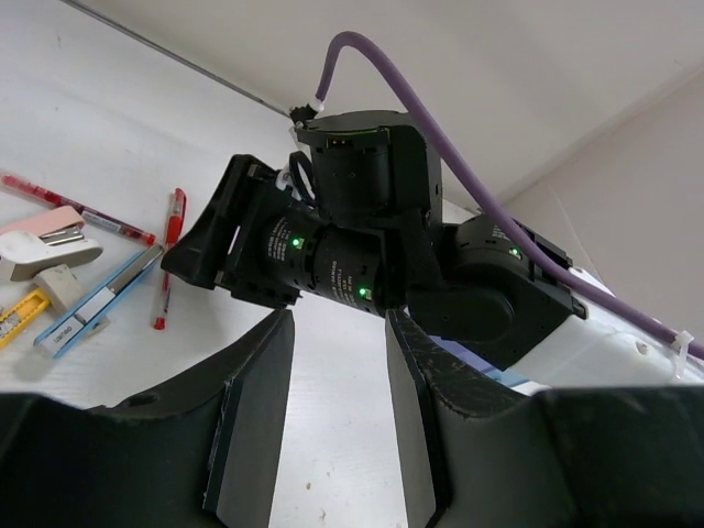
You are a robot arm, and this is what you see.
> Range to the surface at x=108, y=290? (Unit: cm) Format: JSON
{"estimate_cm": 30.9}
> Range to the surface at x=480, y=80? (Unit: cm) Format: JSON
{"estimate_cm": 66.7}
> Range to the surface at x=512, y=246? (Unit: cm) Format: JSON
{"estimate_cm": 23.4}
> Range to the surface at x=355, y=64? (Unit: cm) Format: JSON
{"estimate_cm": 60.5}
